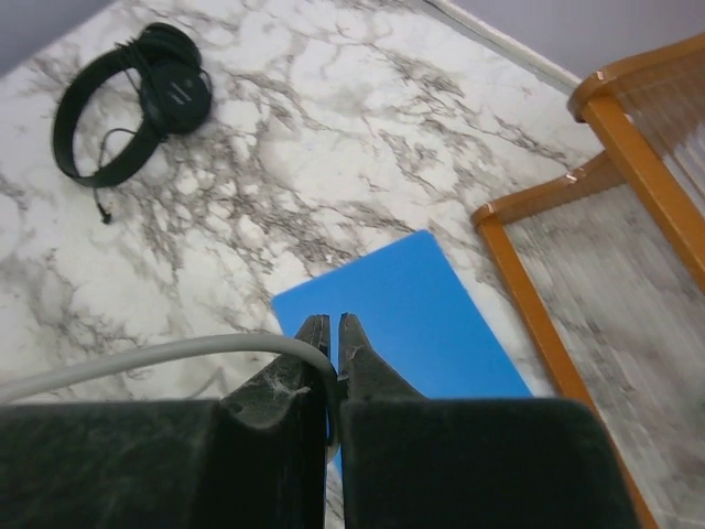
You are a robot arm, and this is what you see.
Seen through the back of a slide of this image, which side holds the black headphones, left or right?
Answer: right
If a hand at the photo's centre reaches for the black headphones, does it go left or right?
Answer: left
